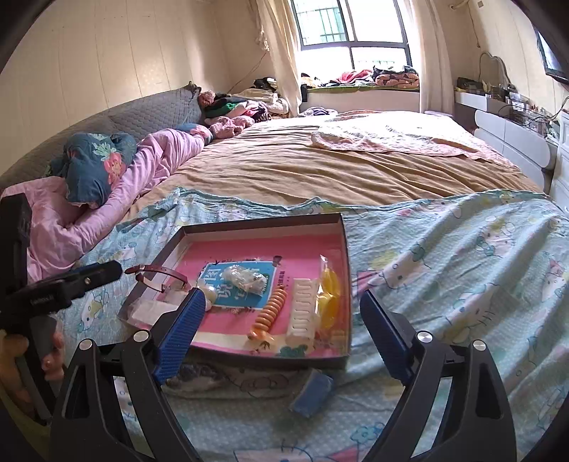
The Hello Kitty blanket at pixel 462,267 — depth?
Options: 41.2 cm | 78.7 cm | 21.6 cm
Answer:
21.6 cm
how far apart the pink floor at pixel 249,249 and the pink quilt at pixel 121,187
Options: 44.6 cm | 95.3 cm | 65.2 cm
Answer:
65.2 cm
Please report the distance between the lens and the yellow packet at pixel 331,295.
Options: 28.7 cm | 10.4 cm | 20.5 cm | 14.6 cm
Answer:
20.5 cm
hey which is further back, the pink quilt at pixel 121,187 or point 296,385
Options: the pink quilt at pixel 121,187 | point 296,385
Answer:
the pink quilt at pixel 121,187
